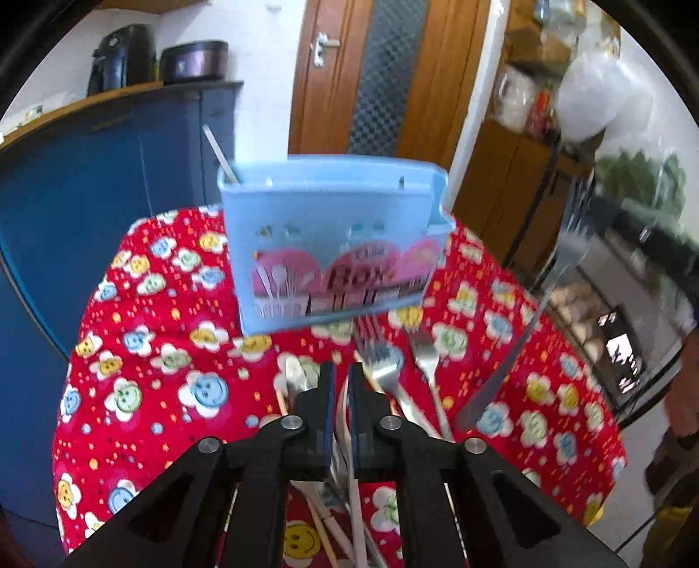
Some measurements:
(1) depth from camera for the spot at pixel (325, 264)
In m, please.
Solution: 0.191 m.
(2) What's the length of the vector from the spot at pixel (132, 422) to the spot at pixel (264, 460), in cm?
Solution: 16.6 cm.
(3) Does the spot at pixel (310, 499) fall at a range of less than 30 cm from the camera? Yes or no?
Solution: Yes.
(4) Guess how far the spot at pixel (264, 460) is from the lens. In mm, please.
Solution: 62 mm.
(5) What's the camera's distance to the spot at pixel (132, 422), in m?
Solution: 0.141 m.
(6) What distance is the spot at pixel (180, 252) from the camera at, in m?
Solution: 0.299 m.
